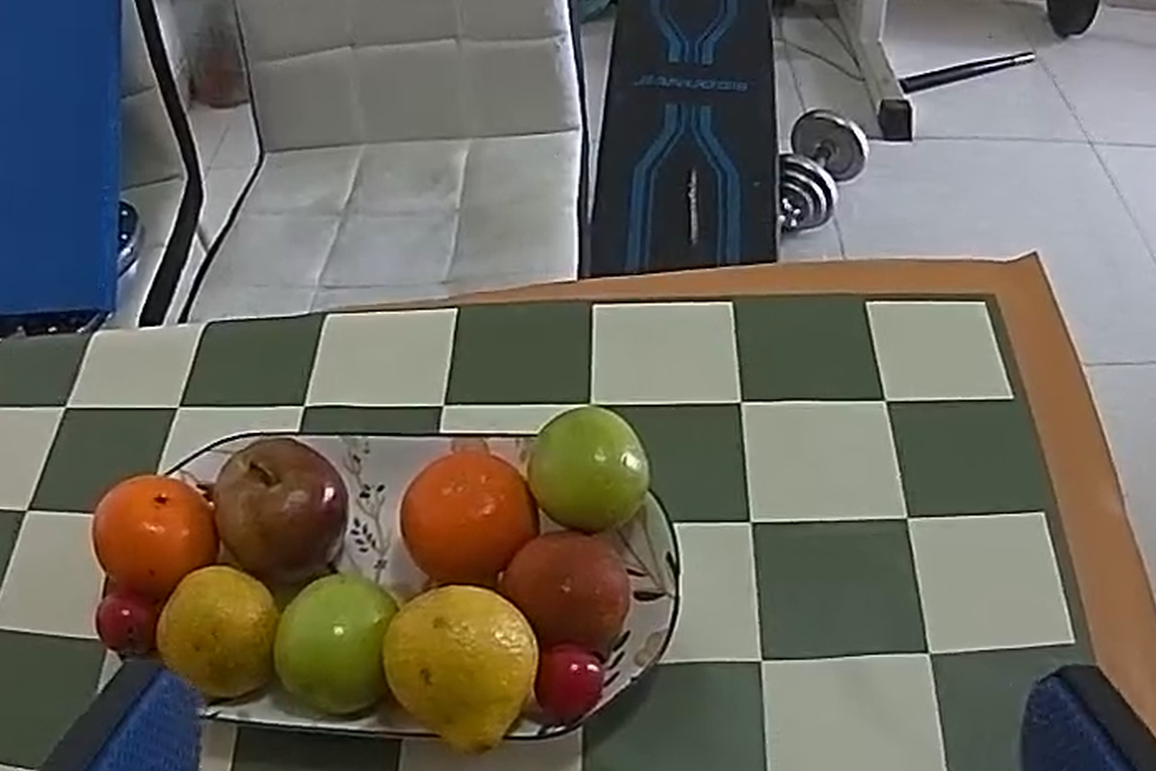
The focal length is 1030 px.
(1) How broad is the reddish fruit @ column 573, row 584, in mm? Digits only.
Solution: 53
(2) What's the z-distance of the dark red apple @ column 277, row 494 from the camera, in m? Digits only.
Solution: 0.436
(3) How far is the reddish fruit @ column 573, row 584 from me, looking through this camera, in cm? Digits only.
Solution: 41.0
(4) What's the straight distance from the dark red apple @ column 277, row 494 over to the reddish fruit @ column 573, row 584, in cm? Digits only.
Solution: 13.8
